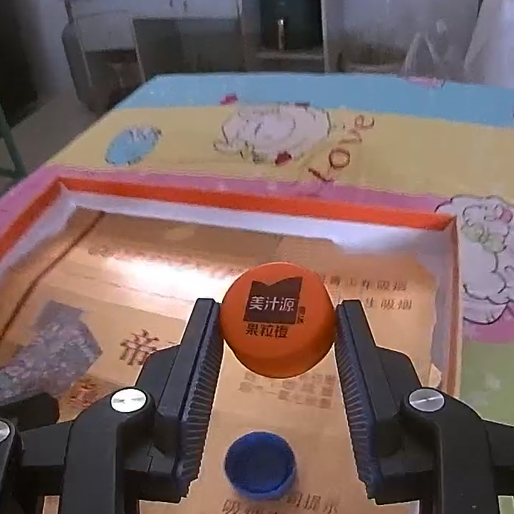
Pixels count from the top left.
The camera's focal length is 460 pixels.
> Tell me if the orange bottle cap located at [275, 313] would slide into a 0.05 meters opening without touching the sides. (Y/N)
Y
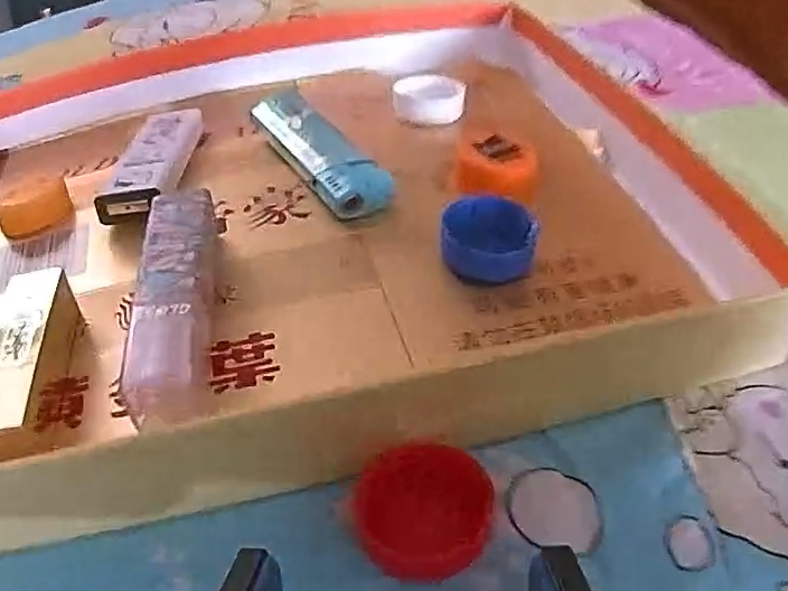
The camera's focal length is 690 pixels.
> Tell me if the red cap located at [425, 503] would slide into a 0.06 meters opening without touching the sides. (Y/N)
Y
